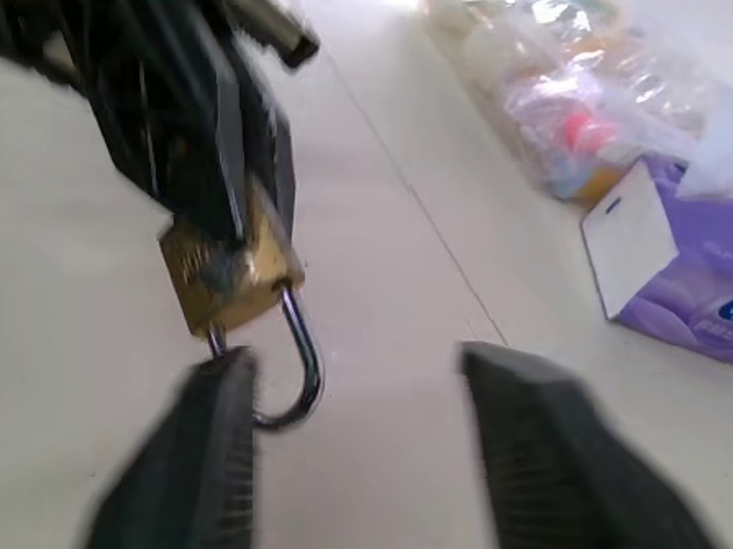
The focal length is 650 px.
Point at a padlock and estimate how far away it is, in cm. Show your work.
Pixel: (227, 284)
Edges: (198, 336), (296, 291)
Apparent size = √((296 − 198)² + (336 − 291)²) = 108 px
Actual size ≈ 2.1 cm
Distance = focal length × actual size ÷ apparent size = 650 × 2.1 ÷ 108 = 12.6 cm
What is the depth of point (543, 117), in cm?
41.7
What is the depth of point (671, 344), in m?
0.372
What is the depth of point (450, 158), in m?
0.422
